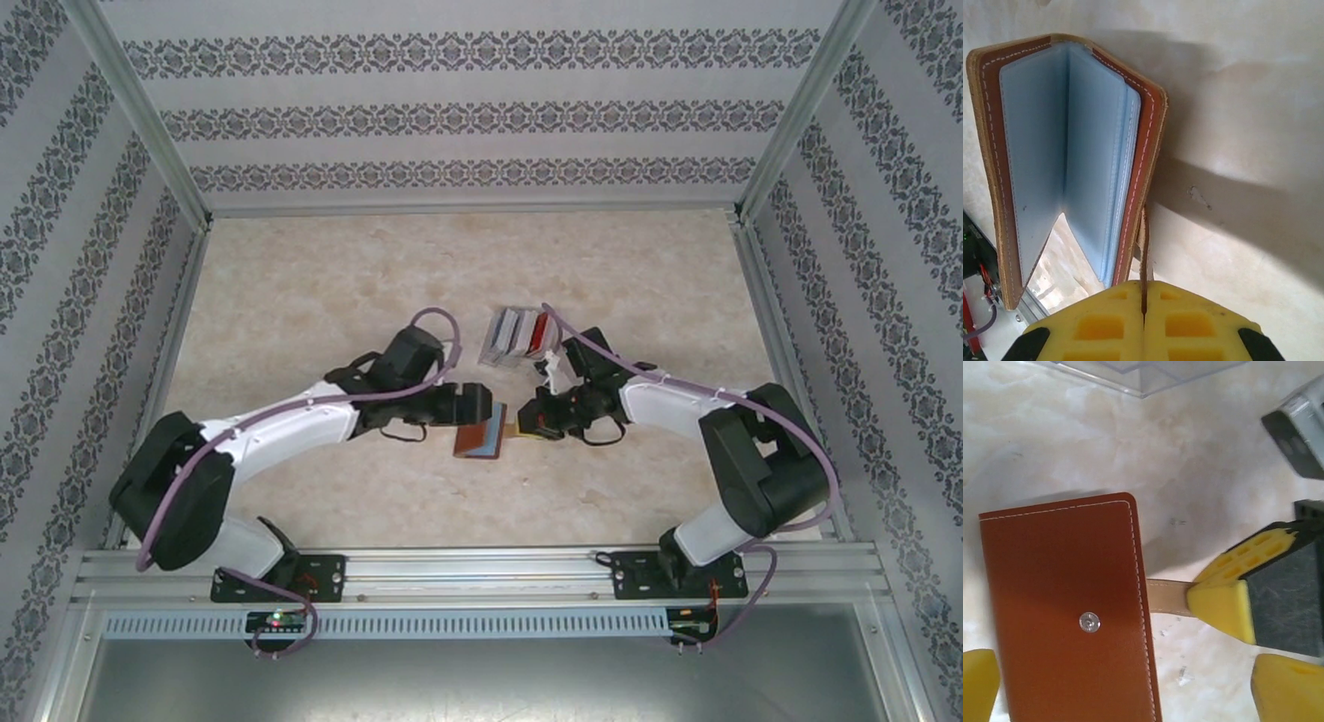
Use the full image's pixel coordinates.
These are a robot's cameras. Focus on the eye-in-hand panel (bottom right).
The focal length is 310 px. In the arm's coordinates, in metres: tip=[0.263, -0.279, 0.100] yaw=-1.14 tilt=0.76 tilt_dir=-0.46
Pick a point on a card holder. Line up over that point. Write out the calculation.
Card holder: at (1069, 622)
Going straight down, the gripper lands at: (1048, 627)
Error right in the picture ≈ 0.008 m
Error up in the picture ≈ 0.003 m
Picture right, in the arm's axes = (cos(yaw), sin(yaw)) = (cos(-1.14), sin(-1.14)) = (0.418, -0.909)
Picture up, in the arm's axes = (-sin(yaw), cos(yaw)) = (0.909, 0.418)
Move = error right × picture right + error up × picture up = 0.008 × (0.418, -0.909) + 0.003 × (0.909, 0.418) = (0.006, -0.006) m
Target = tip + move = (0.263, -0.279) + (0.006, -0.006) = (0.269, -0.285) m
Distance to move = √(0.006² + (-0.006)²) = 0.008 m
Lined up before the move (within 0.02 m)? 0.008 < 0.02, so yes
